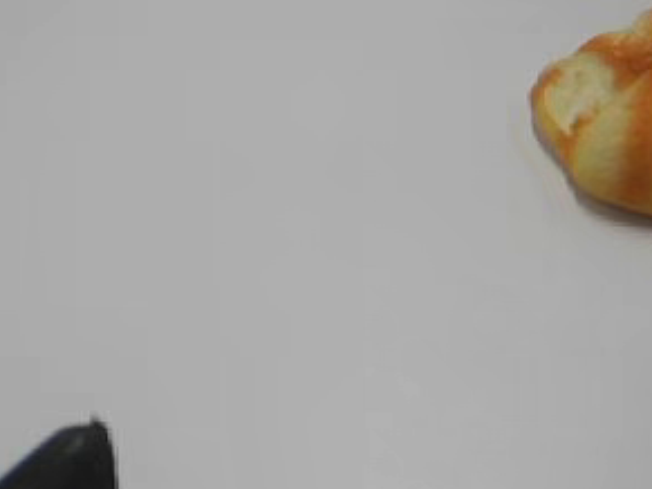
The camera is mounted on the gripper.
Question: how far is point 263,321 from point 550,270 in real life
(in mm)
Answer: 107 millimetres.

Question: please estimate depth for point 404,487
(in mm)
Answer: 357 millimetres.

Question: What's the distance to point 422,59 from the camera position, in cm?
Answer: 47.3 centimetres.

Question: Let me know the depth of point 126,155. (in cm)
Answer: 45.4 centimetres.

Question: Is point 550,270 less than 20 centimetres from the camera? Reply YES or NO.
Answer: NO.

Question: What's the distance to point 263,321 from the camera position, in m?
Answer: 0.399 metres.

